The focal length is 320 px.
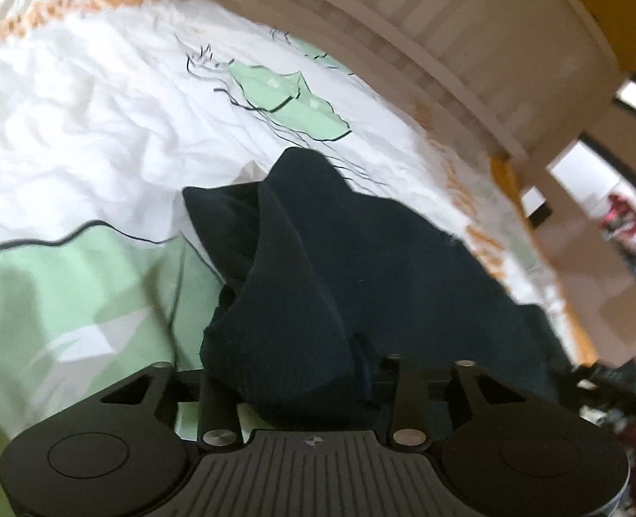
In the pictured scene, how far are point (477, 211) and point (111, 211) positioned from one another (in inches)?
25.51

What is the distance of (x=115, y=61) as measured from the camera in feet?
0.714

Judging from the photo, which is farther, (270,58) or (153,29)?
(270,58)

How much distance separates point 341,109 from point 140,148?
0.421m

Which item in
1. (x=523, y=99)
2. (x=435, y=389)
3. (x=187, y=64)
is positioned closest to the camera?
(x=435, y=389)

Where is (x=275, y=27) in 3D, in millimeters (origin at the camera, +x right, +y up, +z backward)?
(-113, 636, -713)

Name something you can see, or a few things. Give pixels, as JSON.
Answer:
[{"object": "dark navy garment", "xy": [300, 274]}]

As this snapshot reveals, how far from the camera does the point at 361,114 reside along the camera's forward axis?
21.77 inches

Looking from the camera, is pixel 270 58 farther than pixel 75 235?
Yes

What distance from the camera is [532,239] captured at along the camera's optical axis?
2.603 feet

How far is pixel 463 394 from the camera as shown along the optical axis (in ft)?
0.249

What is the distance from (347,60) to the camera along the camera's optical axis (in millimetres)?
838

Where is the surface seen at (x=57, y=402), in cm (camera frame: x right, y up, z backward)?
(-9.1, -4.9, -7.6)

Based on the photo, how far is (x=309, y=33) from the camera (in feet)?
2.750

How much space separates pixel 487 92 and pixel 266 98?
1.101 m

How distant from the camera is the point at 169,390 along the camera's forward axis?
0.077m

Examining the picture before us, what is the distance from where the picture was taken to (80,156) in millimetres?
141

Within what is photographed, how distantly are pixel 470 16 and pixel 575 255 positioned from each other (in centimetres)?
93.0
